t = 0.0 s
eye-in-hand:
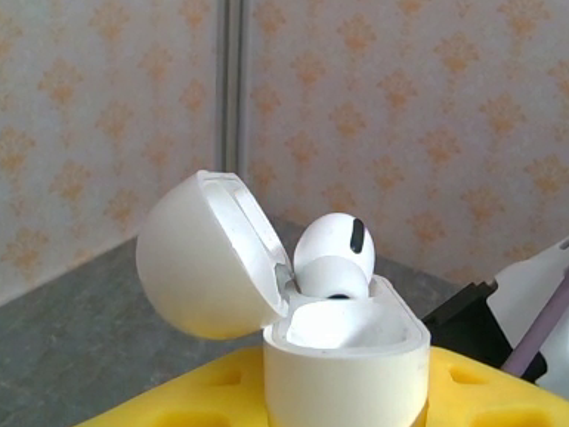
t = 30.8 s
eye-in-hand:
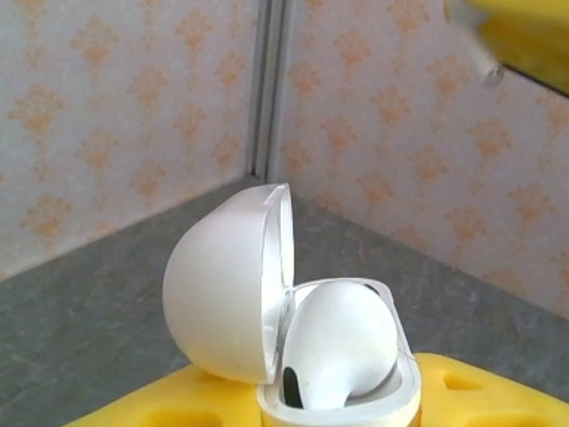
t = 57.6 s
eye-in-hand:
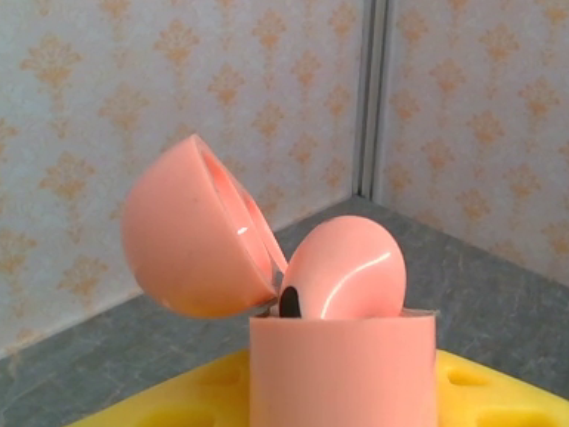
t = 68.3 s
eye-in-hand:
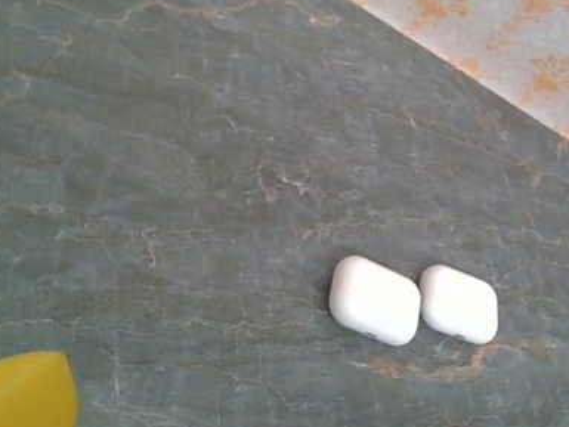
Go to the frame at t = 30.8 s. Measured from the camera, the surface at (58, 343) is 0.55 metres away.
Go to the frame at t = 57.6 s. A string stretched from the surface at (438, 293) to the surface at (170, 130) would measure 0.38 metres.
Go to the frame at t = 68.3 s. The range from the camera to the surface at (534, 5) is 0.49 metres.
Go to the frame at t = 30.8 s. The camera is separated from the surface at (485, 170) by 0.71 metres.
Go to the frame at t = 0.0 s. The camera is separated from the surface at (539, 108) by 0.65 metres.
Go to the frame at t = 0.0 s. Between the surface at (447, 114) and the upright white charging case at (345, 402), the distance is 0.70 metres.
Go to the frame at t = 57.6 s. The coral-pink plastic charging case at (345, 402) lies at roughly 0.06 metres from the camera.
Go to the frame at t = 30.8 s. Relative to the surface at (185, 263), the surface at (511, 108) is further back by 0.59 metres.
